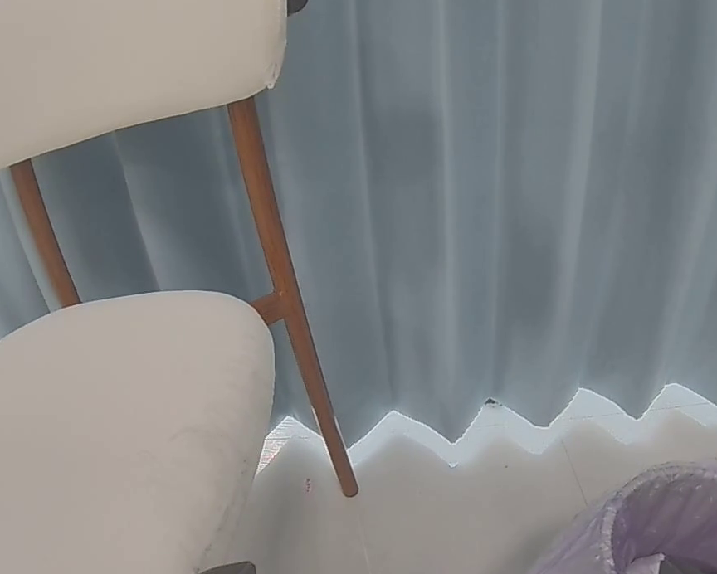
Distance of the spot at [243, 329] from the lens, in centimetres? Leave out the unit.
36.0
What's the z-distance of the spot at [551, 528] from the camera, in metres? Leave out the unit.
0.557
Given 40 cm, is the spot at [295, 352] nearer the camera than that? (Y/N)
N
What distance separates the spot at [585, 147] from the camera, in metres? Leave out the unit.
0.485
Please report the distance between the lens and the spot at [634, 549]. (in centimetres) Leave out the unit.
38.8
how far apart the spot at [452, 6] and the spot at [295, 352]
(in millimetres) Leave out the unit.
452
